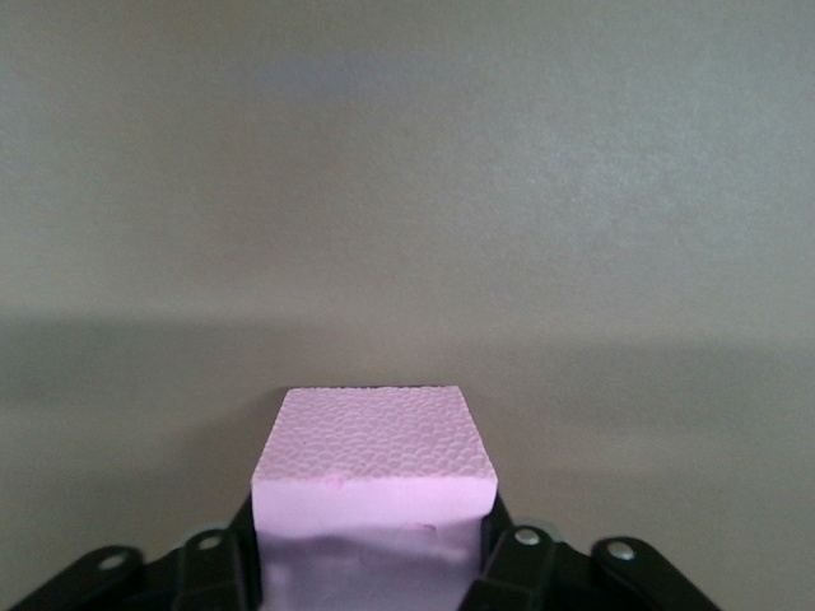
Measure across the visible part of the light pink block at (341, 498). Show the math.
Physical size ≈ 5.9 cm
Edges: (252, 498), (494, 498)
Size in pixels = 494 − 252 = 242 px
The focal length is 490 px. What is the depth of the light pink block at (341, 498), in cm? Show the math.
Depth = focal length × physical size ÷ size in pixels = 490 × 5.9 ÷ 242 = 11.9 cm
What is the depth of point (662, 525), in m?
0.19
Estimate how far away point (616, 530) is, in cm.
19.2
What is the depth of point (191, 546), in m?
0.11
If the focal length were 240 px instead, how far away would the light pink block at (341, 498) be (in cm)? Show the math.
Depth = focal length × physical size ÷ size in pixels = 240 × 5.9 ÷ 242 = 5.9 cm
